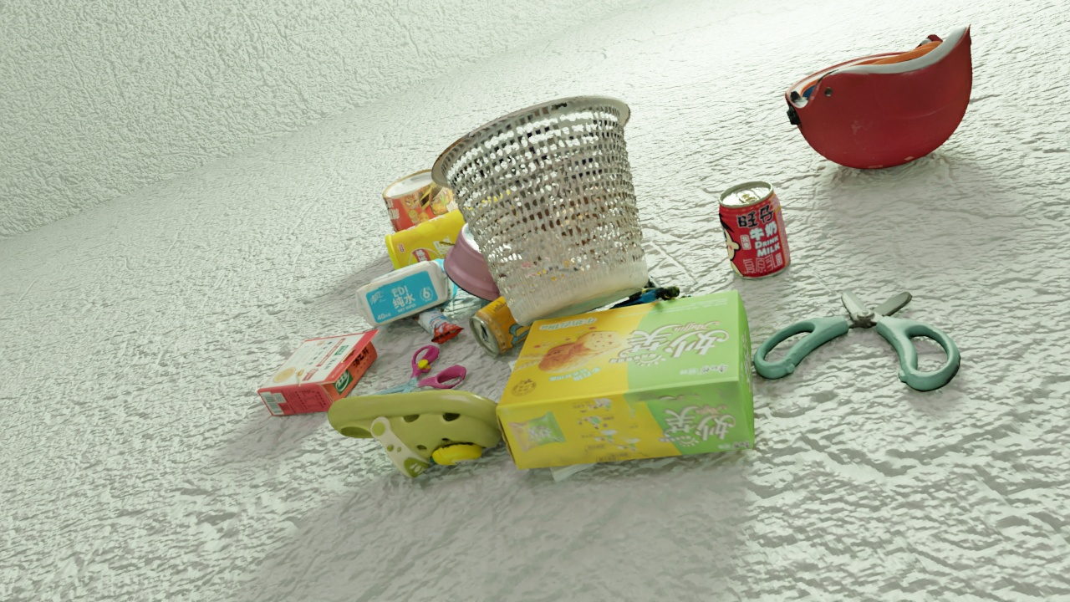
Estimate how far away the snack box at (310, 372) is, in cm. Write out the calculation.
Opposite edges: (367, 330), (285, 415)
Physical size across the line of sight ~ 14.9 cm
Size in the image = sqrt((367 - 285)**2 + (415 - 330)**2) = 118 px
Focal length ~ 770 px
Depth = focal length * physical size / size in the image = 770 * 14.9 / 118 = 97.2 cm
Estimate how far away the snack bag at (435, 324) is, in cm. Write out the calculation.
Opposite edges: (427, 310), (450, 339)
Physical size across the line of sight ~ 4.8 cm
Size in the image = sqrt((450 - 427)**2 + (339 - 310)**2) = 37 px
Depth = focal length * physical size / size in the image = 770 * 4.8 / 37 = 99.9 cm
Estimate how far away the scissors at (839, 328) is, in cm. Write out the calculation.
Opposite edges: (756, 350), (960, 365)
Physical size across the line of sight ~ 18.1 cm
Size in the image = sqrt((960 - 756)**2 + (365 - 350)**2) = 205 px
Depth = focal length * physical size / size in the image = 770 * 18.1 / 205 = 68.0 cm
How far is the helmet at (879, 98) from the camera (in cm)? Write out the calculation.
Opposite edges: (790, 121), (971, 65)
Physical size across the line of sight ~ 24.3 cm
Size in the image = sqrt((971 - 790)**2 + (121 - 65)**2) = 189 px
Depth = focal length * physical size / size in the image = 770 * 24.3 / 189 = 99.0 cm
